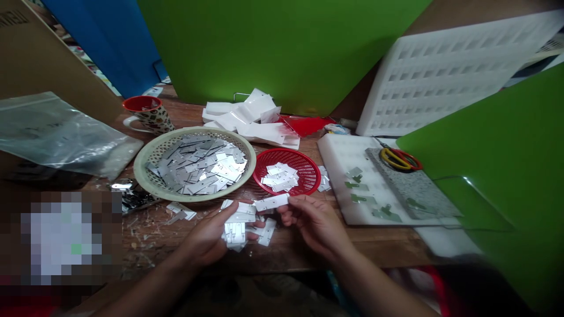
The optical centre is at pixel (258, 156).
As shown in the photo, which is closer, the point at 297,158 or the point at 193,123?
the point at 297,158

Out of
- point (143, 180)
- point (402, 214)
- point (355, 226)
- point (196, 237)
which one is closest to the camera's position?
point (196, 237)

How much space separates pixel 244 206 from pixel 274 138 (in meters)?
0.27

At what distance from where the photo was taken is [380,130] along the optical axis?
1.622 ft

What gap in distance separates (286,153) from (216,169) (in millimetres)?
195

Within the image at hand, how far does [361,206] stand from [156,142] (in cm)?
48.4

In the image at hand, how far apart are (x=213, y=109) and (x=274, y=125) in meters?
0.22

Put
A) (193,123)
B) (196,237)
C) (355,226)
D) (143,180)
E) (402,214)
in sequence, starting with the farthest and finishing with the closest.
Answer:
(193,123)
(355,226)
(402,214)
(143,180)
(196,237)

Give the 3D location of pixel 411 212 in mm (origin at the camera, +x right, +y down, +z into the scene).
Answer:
(336, 162, 305)

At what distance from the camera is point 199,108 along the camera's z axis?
1.725ft

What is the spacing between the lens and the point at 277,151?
374 millimetres

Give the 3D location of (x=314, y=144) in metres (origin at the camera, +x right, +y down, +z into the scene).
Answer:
(0.203, -0.065, 0.506)

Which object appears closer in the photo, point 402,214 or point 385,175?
point 402,214

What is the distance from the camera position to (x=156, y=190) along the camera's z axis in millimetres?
240

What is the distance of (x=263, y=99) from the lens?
0.48 m

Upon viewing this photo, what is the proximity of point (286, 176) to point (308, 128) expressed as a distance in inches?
11.90

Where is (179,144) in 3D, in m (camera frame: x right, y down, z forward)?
(-0.191, -0.043, 0.338)

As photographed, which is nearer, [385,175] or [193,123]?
[385,175]

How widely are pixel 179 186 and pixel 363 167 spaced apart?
0.47 metres

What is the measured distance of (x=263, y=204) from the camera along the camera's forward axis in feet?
0.80

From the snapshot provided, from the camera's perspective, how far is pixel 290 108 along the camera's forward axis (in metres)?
0.55

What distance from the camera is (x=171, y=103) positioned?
20.33 inches

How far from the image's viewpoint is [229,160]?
32.6 cm
